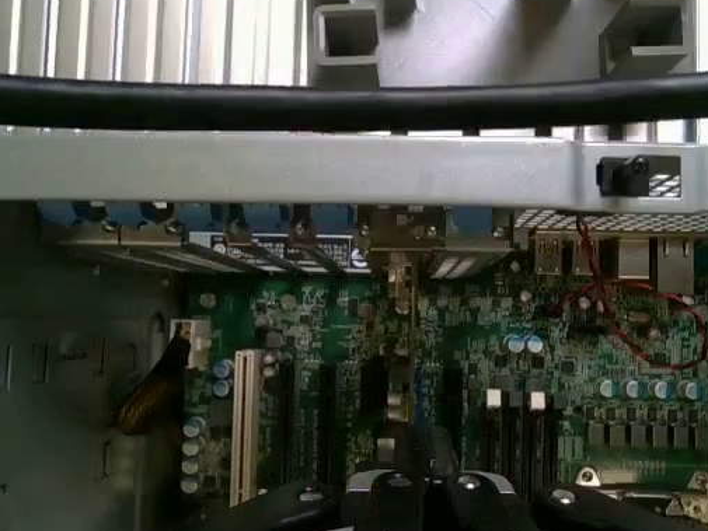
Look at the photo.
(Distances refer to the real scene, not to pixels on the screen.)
Measured point to point, point 3,423 and point 600,482 are 25.0 centimeters apart.
Relative to the camera, point 3,423 sits at a depth of 16.5 centimeters.
The direct distance between point 44,446 and point 110,62 works out to 22.2 centimeters.
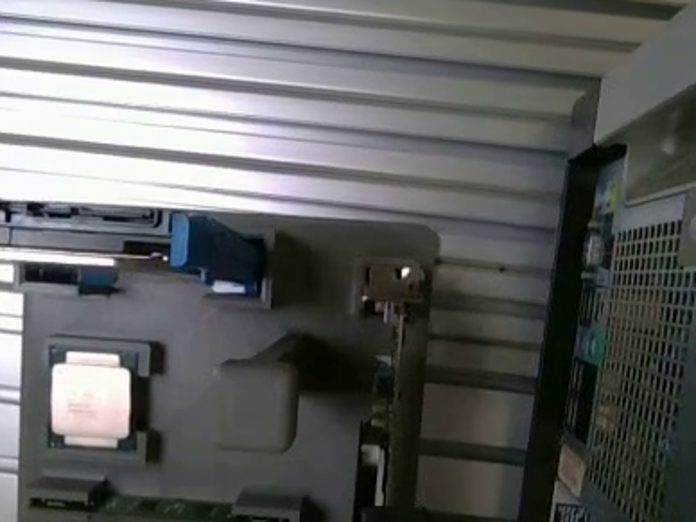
Measured point to point, point 548,379 and point 576,255 are 6.4 centimeters apart.
Relative to the camera, point 108,29 sits at a depth of 38.8 centimeters.
The direct distance between point 286,246 and point 108,29 works out to 15.2 centimeters.
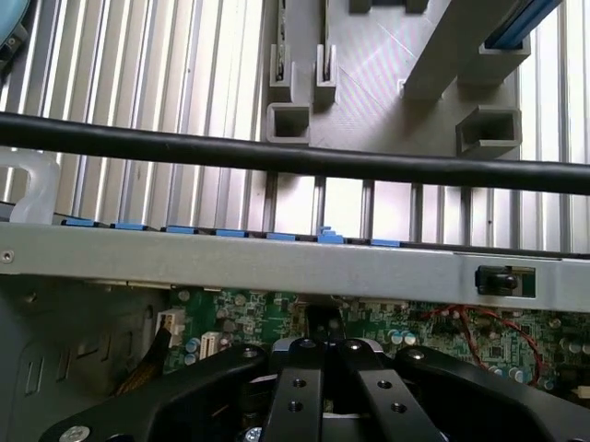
Measured point to point, point 350,75 and point 217,306 are 21.2 centimeters apart.
Relative to the camera, point 31,232 sits at a depth of 11.8 centimeters.
The direct distance between point 366,118 and point 435,296 works out to 21.0 centimeters.
